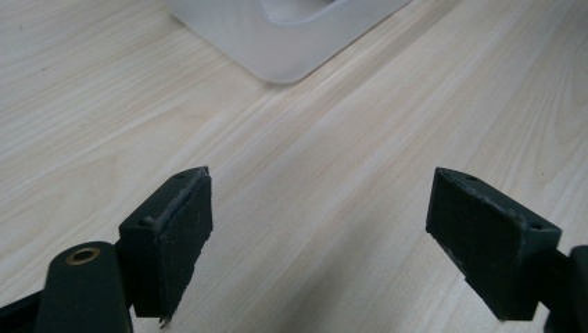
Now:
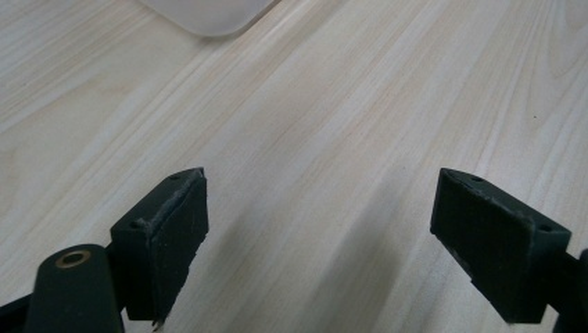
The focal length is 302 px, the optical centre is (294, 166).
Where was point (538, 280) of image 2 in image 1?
on the gripper
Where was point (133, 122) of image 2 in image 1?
[209, 144]
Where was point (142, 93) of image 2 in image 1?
[217, 122]
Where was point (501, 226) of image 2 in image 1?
on the gripper
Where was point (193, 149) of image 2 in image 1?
[255, 170]
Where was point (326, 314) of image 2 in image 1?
[358, 317]
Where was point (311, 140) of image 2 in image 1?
[352, 174]
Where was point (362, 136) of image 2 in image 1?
[394, 175]
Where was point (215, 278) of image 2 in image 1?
[267, 276]
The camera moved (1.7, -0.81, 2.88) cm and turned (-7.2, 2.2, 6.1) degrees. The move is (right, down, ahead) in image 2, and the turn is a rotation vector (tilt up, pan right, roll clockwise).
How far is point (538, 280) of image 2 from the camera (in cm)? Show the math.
In image 1: it moves with the camera, so can't triangulate
Estimated depth ≈ 6.4 cm
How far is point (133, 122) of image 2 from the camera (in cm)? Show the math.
In image 1: (209, 144)
Lens distortion: small
With the camera's turn undone = (209, 144) rotated by (7.2, -2.2, -6.1) degrees = (191, 115)
Parallax in x = 191 - 133 = 58 px
Pixels from centre = 191 - 294 = -103 px
Depth = (focal length · move right - pixels from centre · move ahead) / parallax = (302 · 1.7 - (-103) · 2.88) / 58 = (513.4 - (-296.64)) / 58 = 810.04 / 58 = 14.0 cm
